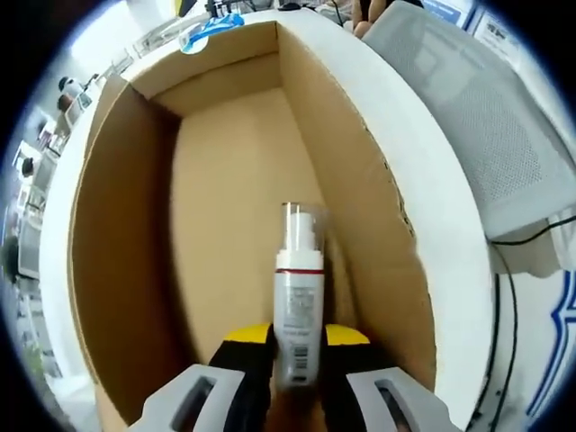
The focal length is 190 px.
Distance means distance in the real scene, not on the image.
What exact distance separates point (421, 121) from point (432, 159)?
58 millimetres

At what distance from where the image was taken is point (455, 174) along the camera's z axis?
0.147m

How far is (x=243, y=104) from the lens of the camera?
0.159 m

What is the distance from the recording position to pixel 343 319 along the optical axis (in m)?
0.117

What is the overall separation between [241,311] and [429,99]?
344 millimetres

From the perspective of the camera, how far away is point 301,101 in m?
0.113

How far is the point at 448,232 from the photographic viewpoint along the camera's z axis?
135mm

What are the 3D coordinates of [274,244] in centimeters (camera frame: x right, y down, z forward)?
(-1.6, 0.8, 13.2)

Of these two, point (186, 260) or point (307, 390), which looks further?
point (186, 260)

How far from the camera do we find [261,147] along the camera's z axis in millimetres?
148

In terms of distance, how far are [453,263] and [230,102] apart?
0.277 m

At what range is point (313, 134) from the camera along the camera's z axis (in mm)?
114

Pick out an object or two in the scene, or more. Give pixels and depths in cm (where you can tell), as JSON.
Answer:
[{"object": "black cable", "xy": [531, 238]}, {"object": "white bottle", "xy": [299, 310], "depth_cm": 9.2}, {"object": "brown cardboard shoe box", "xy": [117, 225]}, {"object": "grey mesh chair", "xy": [486, 126]}]

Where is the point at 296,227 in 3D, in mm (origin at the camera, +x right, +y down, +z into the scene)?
(-1, -3, 104)

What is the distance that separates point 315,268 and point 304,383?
6.8 centimetres

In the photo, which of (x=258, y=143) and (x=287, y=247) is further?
(x=258, y=143)

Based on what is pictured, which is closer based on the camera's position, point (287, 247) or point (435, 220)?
point (287, 247)

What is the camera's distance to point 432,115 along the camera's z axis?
0.175 m
